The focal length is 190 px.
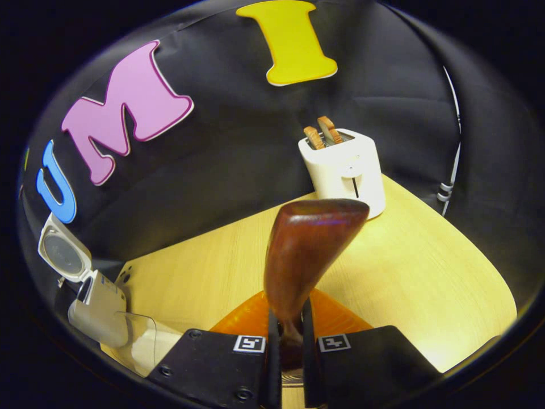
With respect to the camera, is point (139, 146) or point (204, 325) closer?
point (204, 325)

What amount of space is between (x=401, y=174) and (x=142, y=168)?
69.3 centimetres

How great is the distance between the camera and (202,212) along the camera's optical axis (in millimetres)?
493

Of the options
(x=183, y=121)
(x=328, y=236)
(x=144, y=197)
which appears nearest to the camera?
(x=328, y=236)

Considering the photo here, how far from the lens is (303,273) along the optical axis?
2.96 inches

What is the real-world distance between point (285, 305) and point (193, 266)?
16.41 inches

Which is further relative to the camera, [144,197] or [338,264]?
[144,197]

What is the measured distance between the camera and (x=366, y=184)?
264mm

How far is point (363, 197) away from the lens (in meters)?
0.278

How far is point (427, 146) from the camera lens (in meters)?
0.334

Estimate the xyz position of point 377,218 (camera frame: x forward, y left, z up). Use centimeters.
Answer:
(31.0, -20.2, -2.9)

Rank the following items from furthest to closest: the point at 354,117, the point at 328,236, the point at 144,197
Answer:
the point at 144,197, the point at 354,117, the point at 328,236

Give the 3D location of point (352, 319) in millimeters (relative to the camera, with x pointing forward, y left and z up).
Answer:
(80, -47, -78)

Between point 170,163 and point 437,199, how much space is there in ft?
2.534

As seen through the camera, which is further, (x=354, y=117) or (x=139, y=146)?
(x=354, y=117)

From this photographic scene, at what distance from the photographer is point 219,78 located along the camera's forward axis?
0.268 m

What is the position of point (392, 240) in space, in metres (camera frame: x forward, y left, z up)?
(0.253, -0.201, -0.067)

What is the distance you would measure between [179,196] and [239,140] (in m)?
0.227

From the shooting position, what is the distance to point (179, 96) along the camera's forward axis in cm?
26.9

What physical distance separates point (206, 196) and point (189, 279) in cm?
24.7

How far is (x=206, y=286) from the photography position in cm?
34.2

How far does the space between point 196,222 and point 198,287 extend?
23.2cm

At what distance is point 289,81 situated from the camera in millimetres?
302
